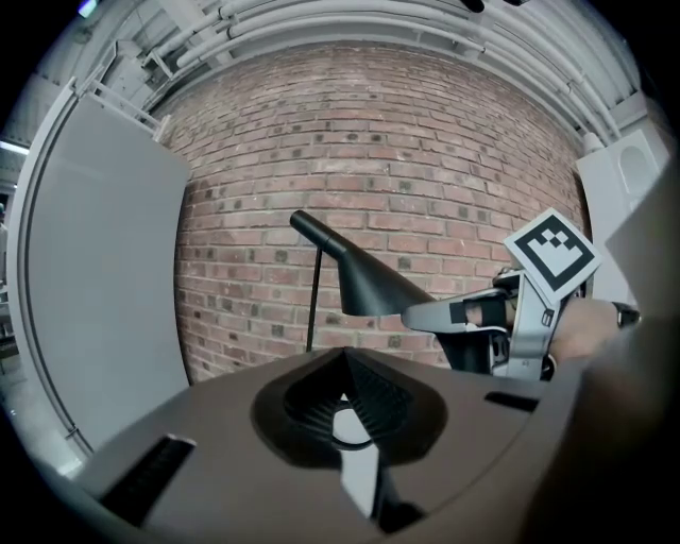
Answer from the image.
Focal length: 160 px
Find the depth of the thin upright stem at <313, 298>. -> about 12.5 inches
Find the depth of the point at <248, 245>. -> about 18.3 inches
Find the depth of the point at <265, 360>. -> about 18.3 inches
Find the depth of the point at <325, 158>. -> about 17.5 inches
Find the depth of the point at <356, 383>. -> about 3.4 inches
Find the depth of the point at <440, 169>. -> about 16.5 inches
